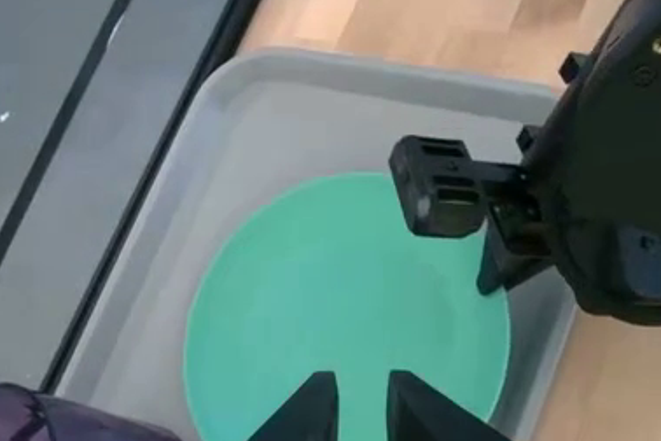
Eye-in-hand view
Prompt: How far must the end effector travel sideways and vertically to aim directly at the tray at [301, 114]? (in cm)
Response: Just 1.4 centimeters to the left and 4.0 centimeters up.

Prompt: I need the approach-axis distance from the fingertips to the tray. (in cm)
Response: About 42.8 centimeters, forward only.

